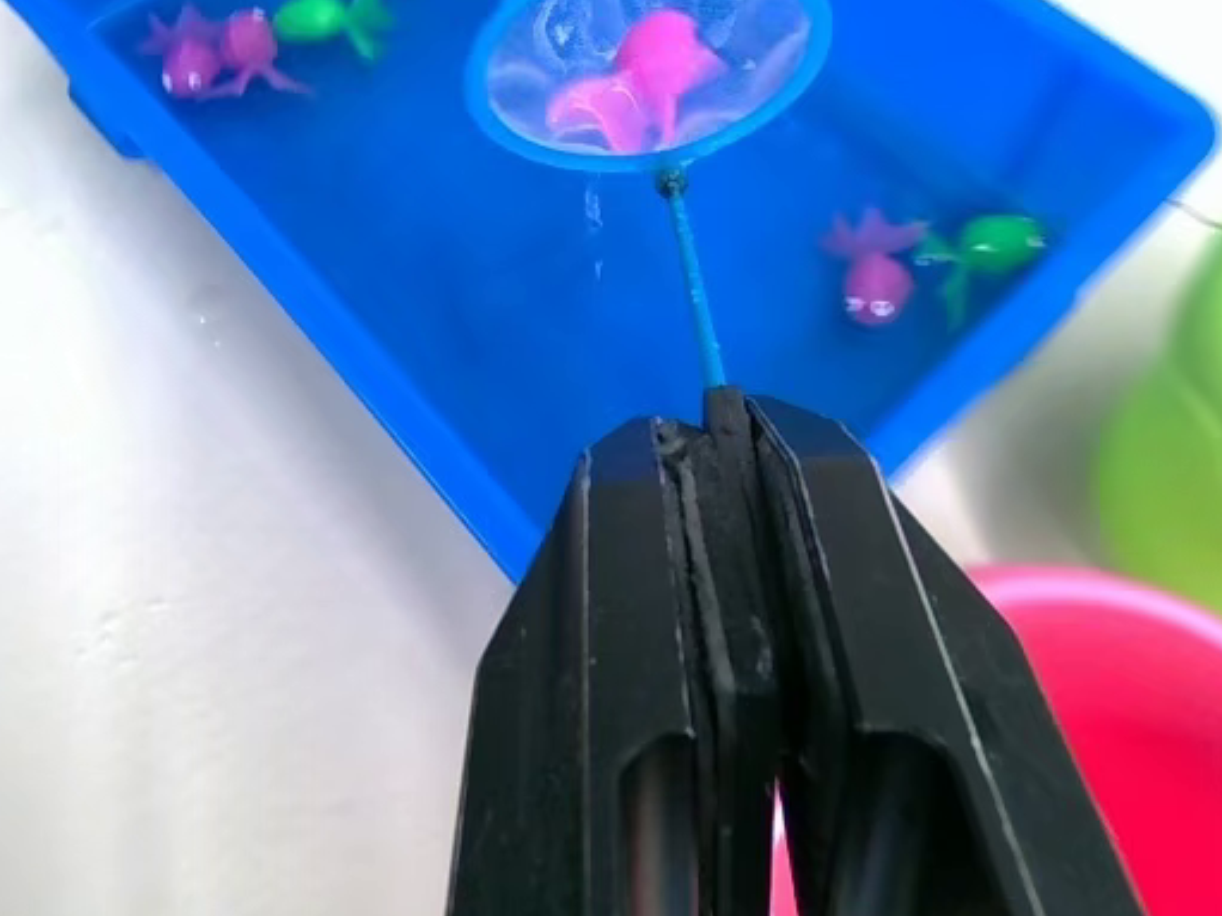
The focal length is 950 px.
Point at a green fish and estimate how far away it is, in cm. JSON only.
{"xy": [314, 17], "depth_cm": 30.4}
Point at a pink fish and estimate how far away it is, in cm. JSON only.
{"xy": [876, 285], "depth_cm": 25.5}
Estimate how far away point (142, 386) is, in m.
0.277
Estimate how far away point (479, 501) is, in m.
0.187
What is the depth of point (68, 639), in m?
0.245
